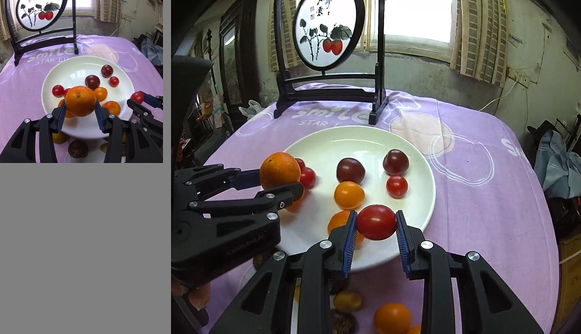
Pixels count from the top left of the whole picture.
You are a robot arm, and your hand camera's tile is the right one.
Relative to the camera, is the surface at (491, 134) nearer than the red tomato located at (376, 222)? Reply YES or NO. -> NO
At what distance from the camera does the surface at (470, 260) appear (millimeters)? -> 59 mm
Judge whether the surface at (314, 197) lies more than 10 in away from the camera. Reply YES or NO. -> NO
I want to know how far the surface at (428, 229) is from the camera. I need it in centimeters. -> 19.3 cm
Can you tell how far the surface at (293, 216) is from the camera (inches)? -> 7.6 in
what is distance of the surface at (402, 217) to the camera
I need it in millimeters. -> 108 mm
